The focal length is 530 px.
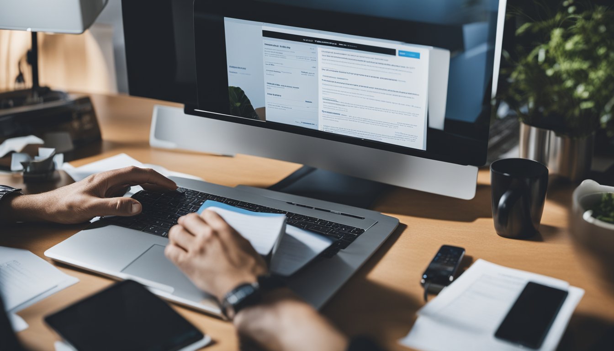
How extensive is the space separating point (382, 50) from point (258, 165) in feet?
1.65

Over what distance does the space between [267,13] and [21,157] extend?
28.1 inches

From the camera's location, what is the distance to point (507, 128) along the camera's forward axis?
1.39m

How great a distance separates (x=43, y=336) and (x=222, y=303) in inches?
9.6

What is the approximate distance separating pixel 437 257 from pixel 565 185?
0.46 meters

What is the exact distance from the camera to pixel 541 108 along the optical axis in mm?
1173

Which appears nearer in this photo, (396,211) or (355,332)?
(355,332)

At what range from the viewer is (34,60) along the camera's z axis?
1.50 m

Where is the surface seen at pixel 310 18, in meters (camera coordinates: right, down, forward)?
(0.01, -0.29, 0.98)

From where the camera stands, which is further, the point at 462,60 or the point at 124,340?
the point at 462,60

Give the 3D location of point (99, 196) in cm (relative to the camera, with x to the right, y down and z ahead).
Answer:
(-40, 4, 103)

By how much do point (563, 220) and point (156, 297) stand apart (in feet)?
2.50

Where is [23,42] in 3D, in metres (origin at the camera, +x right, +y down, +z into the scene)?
(-1.16, -0.54, 2.17)

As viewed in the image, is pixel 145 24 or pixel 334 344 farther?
pixel 145 24

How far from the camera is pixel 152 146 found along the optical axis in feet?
4.71

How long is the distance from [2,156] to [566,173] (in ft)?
4.34

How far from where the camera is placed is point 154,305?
28.8 inches

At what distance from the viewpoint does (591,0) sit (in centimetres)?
110

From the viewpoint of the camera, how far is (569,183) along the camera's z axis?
1.15 m

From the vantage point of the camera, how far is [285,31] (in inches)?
39.9

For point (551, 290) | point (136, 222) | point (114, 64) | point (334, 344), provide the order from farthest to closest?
point (114, 64) → point (136, 222) → point (551, 290) → point (334, 344)

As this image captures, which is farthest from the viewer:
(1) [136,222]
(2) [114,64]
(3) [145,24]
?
(2) [114,64]

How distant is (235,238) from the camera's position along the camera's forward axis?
2.60ft
